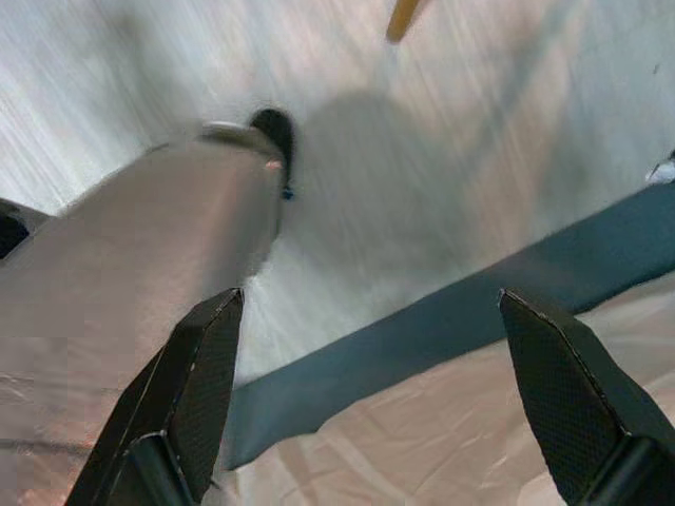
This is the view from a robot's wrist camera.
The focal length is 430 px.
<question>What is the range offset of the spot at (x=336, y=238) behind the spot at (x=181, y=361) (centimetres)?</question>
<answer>58.8</answer>
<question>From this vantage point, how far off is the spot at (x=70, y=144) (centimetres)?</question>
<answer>63.1</answer>
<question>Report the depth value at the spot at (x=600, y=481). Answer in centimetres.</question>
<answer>7.2</answer>
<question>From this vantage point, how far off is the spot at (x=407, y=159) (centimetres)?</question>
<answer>63.3</answer>
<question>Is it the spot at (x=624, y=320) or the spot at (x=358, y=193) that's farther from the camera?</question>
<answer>spot at (x=358, y=193)</answer>
